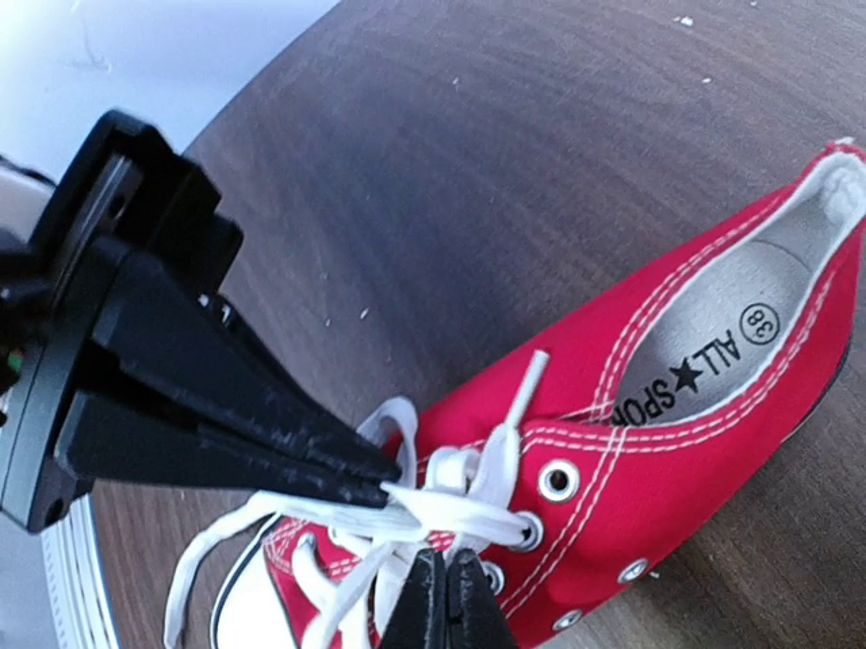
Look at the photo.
1. In the wrist view, how should the gripper be shifted to sit in line with the insole?
right by 8.3 cm, then up by 3.7 cm
2. In the wrist view, how should the gripper be shifted to sit in line with the shoe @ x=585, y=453?
right by 3.1 cm, then up by 2.2 cm
3. Need depth of the insole from the camera.
11.9 cm
4. How far does the arm still need to advance before the fingertips are even with the shoe?
1.3 cm
